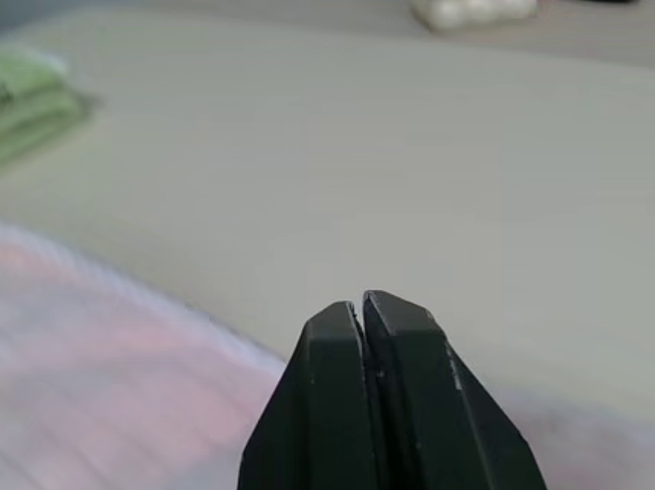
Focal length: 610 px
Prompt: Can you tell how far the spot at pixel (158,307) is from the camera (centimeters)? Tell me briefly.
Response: Estimated at 22.9 centimeters.

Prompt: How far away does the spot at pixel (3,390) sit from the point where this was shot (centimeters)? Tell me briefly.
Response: Approximately 19.9 centimeters.

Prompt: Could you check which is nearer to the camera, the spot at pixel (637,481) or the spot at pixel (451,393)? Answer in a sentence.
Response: It looks like the spot at pixel (451,393) is nearer.

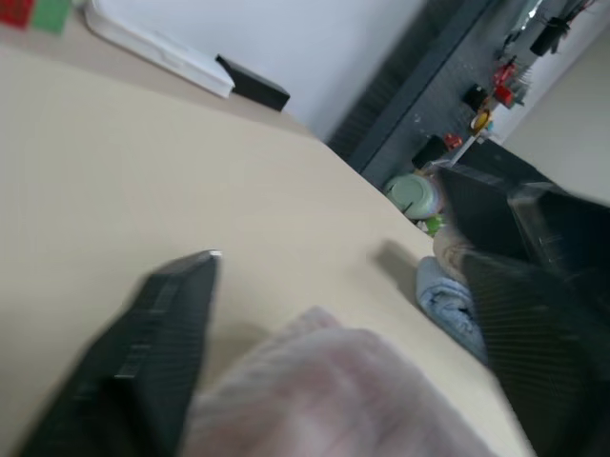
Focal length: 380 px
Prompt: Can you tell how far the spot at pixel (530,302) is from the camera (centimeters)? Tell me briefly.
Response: Estimated at 7.4 centimeters.

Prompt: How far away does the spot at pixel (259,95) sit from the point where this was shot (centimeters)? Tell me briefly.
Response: Approximately 70.4 centimeters.

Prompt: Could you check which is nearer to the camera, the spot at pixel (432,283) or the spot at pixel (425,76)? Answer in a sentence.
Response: It looks like the spot at pixel (432,283) is nearer.

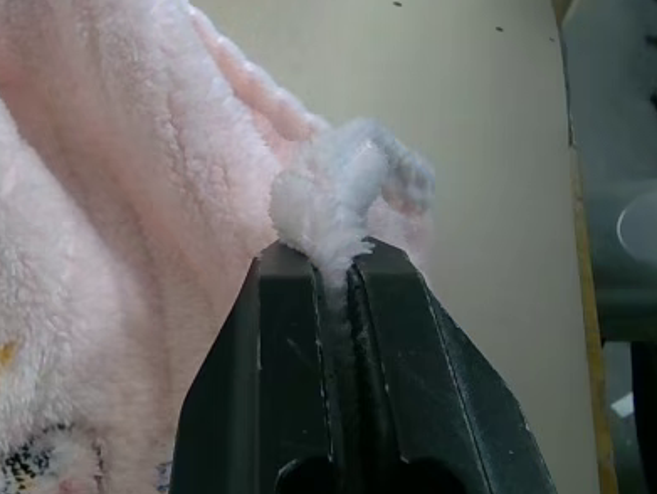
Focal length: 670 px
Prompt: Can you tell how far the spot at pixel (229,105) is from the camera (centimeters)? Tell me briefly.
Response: Estimated at 11.3 centimeters.

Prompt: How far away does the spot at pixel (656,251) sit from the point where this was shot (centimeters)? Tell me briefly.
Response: Approximately 36.7 centimeters.

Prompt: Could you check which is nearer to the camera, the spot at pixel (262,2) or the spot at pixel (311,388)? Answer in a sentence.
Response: It looks like the spot at pixel (311,388) is nearer.

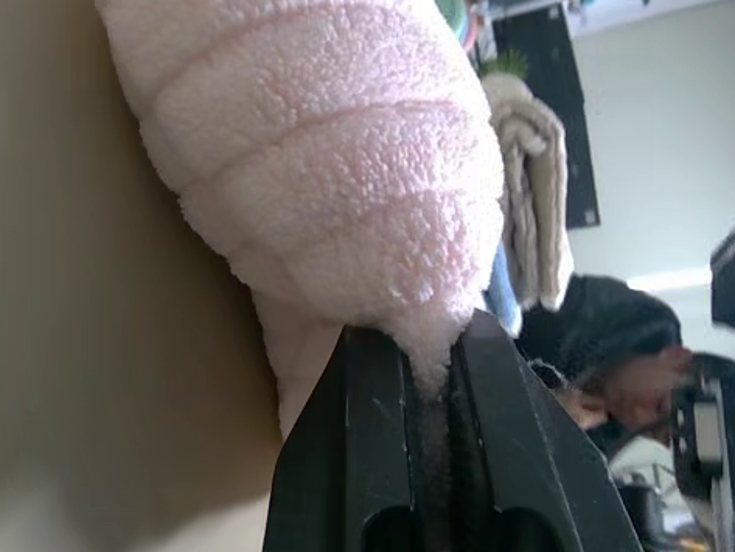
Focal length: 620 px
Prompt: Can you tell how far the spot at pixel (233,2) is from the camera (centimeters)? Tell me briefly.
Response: Estimated at 7.5 centimeters.

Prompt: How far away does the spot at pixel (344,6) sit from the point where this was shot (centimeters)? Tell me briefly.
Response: Approximately 7.9 centimeters.

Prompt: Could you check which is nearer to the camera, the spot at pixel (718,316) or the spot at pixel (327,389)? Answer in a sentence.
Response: It looks like the spot at pixel (327,389) is nearer.

